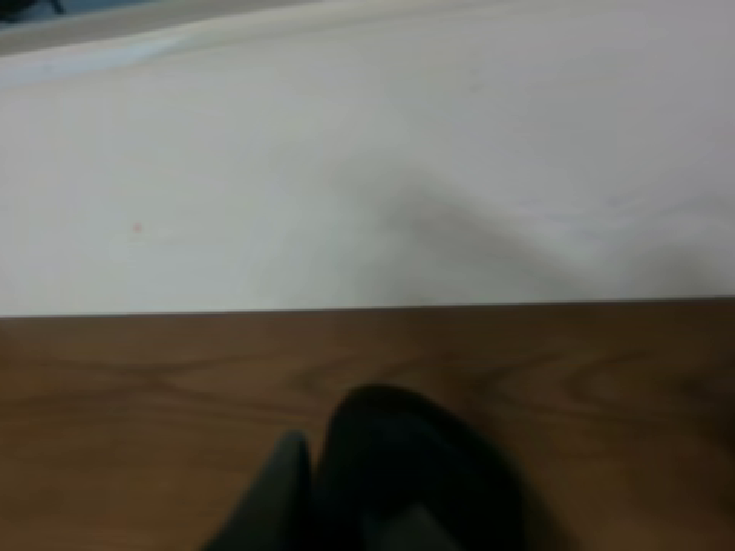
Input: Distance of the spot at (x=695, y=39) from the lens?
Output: Approximately 361 millimetres.
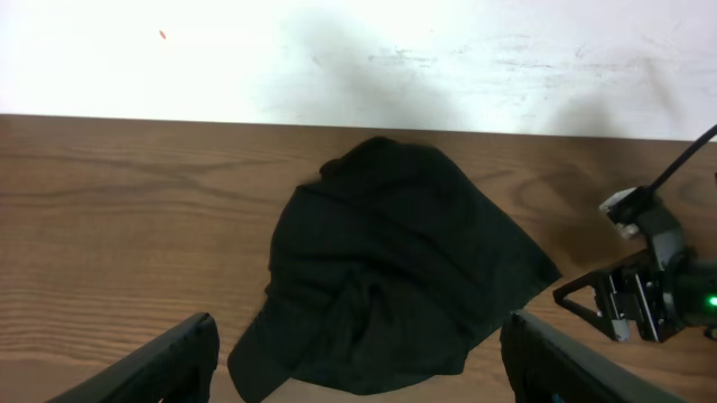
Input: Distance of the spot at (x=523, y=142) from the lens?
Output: Approximately 557 millimetres.
